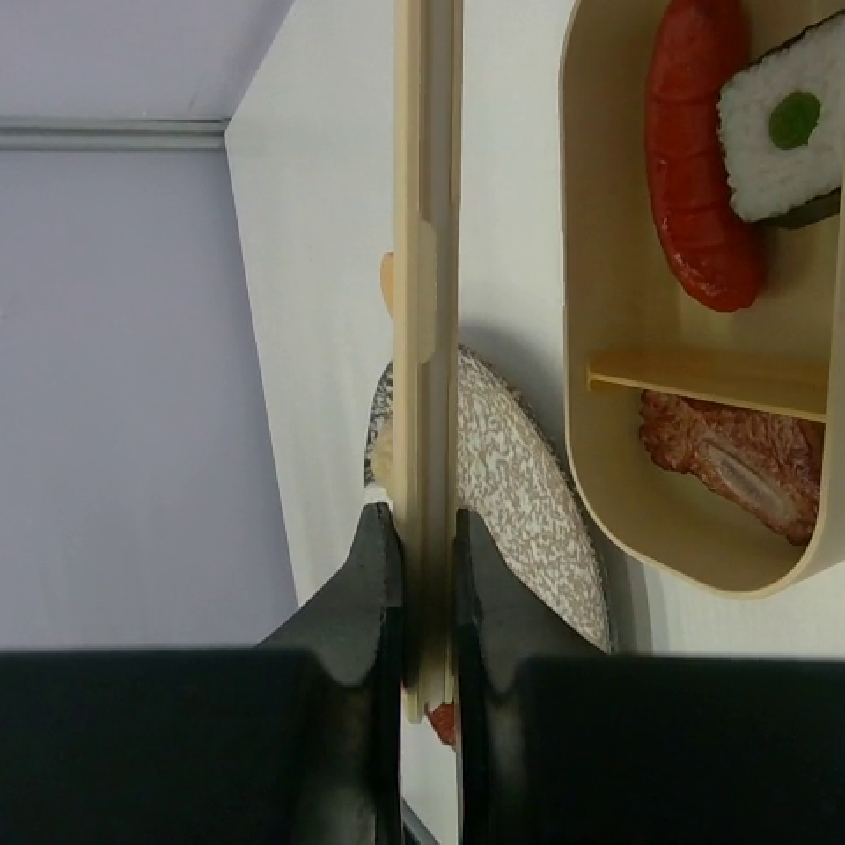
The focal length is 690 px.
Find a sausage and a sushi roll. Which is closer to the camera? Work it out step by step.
Sausage: at (713, 250), depth ≈ 20.2 cm
Sushi roll: at (784, 106), depth ≈ 17.5 cm
Depths: 17.5 < 20.2
Answer: sushi roll
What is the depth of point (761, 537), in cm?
22.0
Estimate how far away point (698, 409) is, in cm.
23.5
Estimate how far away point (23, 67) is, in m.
0.63
